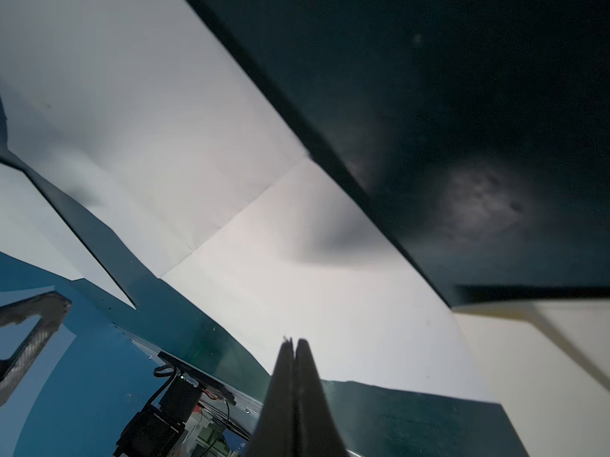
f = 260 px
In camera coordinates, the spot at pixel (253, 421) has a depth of 0.568 m.
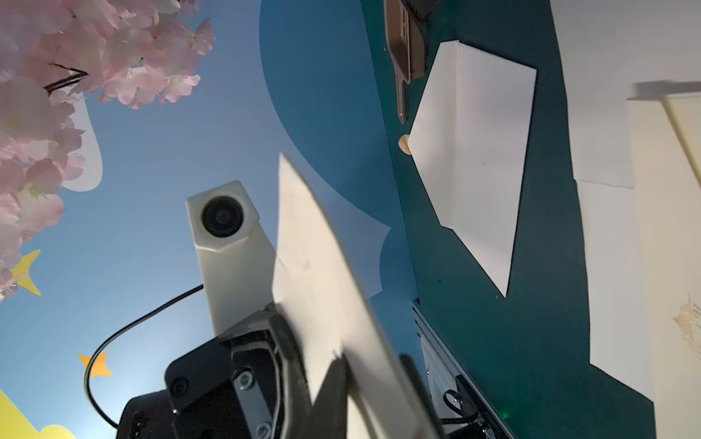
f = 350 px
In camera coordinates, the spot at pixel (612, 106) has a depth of 0.183 m.
